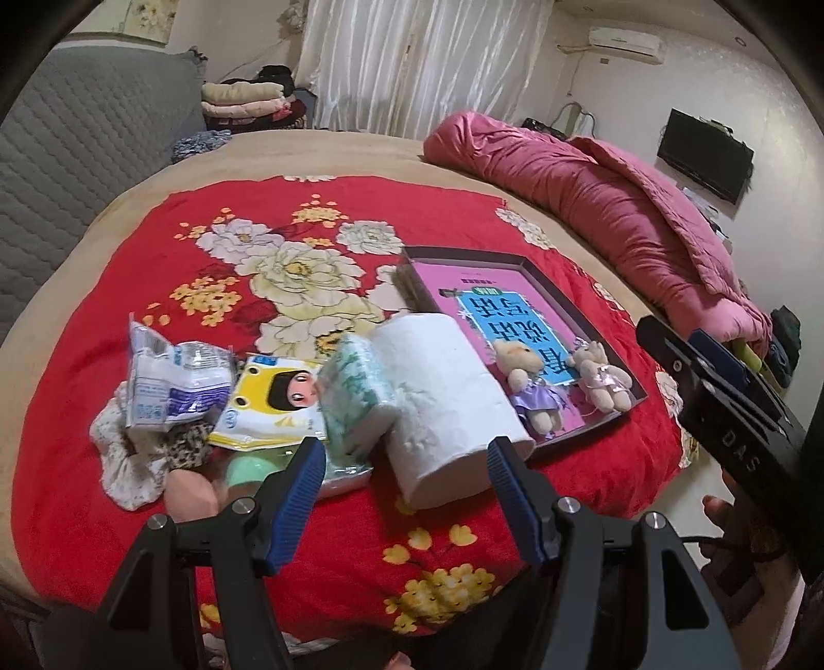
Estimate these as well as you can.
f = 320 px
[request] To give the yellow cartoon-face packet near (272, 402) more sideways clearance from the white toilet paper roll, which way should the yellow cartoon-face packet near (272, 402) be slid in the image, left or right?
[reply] left
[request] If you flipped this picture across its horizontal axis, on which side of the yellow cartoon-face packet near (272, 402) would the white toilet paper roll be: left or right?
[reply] right
